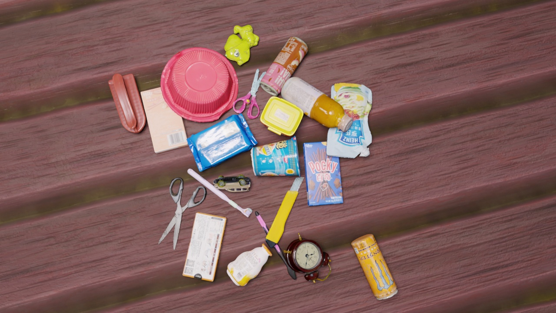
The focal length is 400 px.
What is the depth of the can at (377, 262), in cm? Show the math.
Edge pixels: (361, 236), (388, 298)
True span parallel to the image plane ≈ 16.1 cm
Apparent span = sqrt((388 - 361)^2 + (298 - 236)^2) = 68 px
Depth = focal length * true span / apparent span = 400 * 16.1 / 68 = 94.7 cm
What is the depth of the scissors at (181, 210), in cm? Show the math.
Edge pixels: (182, 179), (159, 243)
True span parallel to the image plane ≈ 16.8 cm
Apparent span = sqrt((182 - 159)^2 + (243 - 179)^2) = 68 px
Depth = focal length * true span / apparent span = 400 * 16.8 / 68 = 98.8 cm
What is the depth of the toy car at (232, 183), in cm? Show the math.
Edge pixels: (213, 184), (251, 182)
True span parallel to the image plane ≈ 9.3 cm
Apparent span = sqrt((251 - 213)^2 + (184 - 182)^2) = 38 px
Depth = focal length * true span / apparent span = 400 * 9.3 / 38 = 97.9 cm
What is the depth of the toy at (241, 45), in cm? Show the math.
Edge pixels: (250, 25), (230, 60)
True span parallel to the image plane ≈ 10.3 cm
Apparent span = sqrt((250 - 230)^2 + (60 - 25)^2) = 40 px
Depth = focal length * true span / apparent span = 400 * 10.3 / 40 = 103.0 cm
